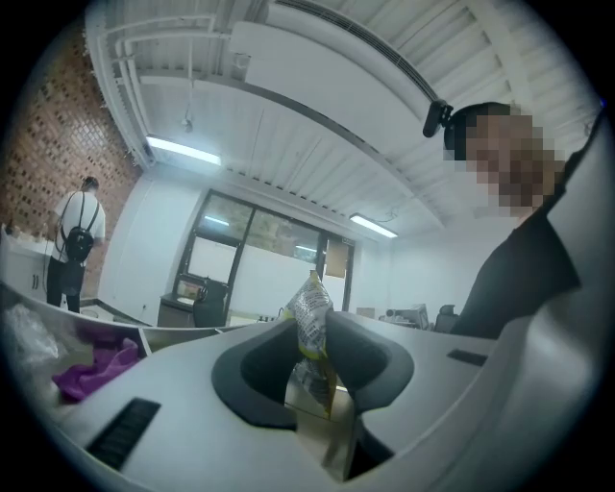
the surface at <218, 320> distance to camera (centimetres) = 102
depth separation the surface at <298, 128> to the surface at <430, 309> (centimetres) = 85
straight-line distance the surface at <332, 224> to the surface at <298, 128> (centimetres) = 208
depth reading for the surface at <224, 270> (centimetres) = 227
